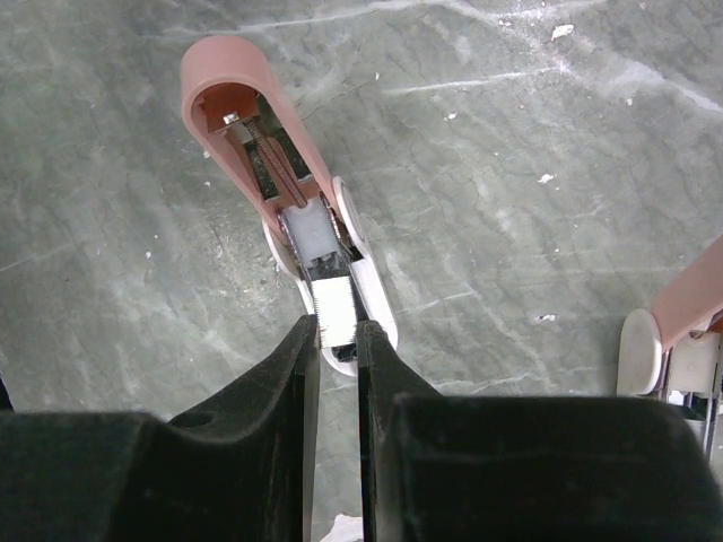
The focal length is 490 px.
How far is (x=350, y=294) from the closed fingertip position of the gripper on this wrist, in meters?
0.01

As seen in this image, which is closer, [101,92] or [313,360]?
[313,360]

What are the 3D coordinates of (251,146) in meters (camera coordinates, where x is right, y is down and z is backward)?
(-0.029, -0.033, -0.128)

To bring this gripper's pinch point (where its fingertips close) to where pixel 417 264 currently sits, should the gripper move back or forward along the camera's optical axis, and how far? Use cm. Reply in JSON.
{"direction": "forward", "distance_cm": 2.3}

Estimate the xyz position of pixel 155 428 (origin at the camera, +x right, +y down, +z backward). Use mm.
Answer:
(-16, 12, -37)

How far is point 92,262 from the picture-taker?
191 millimetres

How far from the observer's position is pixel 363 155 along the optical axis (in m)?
0.17

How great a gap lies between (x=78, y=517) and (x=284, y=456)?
0.149 feet

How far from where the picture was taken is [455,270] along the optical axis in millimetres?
170

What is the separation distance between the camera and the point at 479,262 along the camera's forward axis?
0.17 m

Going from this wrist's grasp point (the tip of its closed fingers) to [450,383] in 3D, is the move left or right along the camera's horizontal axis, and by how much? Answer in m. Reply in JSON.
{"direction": "right", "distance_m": 0.037}

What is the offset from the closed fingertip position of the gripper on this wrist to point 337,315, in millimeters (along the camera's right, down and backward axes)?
(-2, -4, -3)

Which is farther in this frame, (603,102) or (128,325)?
(128,325)

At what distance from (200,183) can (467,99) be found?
101 mm

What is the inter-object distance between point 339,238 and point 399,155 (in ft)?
0.13

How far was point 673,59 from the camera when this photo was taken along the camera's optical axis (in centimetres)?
15.7

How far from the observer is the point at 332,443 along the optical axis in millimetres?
179

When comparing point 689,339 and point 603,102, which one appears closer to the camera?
point 689,339

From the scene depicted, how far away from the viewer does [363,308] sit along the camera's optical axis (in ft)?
0.52

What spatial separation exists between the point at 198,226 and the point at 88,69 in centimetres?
7.6

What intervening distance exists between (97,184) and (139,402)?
0.283ft

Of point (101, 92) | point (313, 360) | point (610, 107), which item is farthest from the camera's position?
point (101, 92)

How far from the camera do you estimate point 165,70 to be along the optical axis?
0.599 feet

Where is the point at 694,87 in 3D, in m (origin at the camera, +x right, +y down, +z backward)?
(0.107, -0.059, -0.156)

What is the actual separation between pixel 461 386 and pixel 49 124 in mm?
187

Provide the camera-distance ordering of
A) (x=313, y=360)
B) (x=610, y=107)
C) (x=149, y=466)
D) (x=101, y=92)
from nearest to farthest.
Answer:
(x=149, y=466)
(x=313, y=360)
(x=610, y=107)
(x=101, y=92)

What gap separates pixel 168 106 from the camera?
7.20 inches
